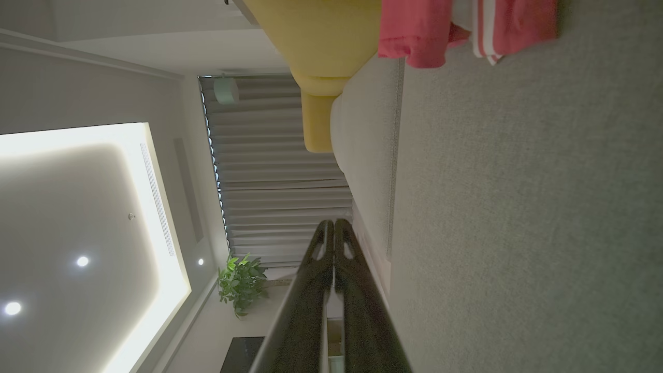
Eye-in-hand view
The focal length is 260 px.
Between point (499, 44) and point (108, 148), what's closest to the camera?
Point (499, 44)

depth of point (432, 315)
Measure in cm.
25.2 cm

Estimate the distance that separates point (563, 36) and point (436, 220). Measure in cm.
15.8 cm

